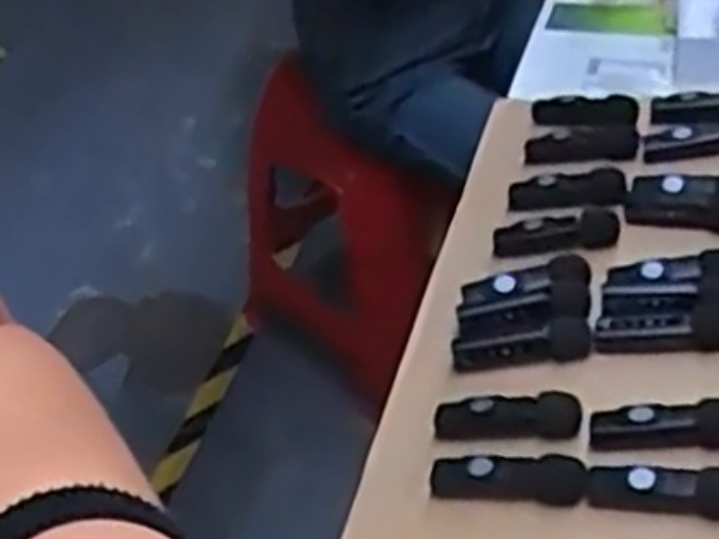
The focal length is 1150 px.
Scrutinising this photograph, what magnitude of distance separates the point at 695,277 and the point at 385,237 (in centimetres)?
104.7

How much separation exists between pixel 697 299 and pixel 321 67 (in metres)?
1.001

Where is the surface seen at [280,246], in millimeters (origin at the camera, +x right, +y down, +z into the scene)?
(-136, -41, 2003)

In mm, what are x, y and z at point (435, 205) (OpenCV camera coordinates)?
(98, -84, 1476)

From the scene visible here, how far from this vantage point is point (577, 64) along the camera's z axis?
1140mm

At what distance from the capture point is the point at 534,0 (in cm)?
134.4

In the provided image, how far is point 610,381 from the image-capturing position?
54.1 cm

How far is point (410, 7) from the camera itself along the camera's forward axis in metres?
1.445

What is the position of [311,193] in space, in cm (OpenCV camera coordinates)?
(-7.8, -12.6, 188.2)

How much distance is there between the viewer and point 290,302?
1843 millimetres

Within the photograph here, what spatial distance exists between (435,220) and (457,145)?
15.4 cm

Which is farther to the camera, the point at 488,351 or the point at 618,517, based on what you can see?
the point at 488,351

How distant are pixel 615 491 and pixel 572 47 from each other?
0.780m

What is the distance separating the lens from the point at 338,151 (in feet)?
5.072

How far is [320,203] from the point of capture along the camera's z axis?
1.908m

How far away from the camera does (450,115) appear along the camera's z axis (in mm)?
1392

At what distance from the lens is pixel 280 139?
163.3 centimetres

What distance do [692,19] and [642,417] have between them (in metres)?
0.767

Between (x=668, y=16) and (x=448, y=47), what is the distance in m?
0.316
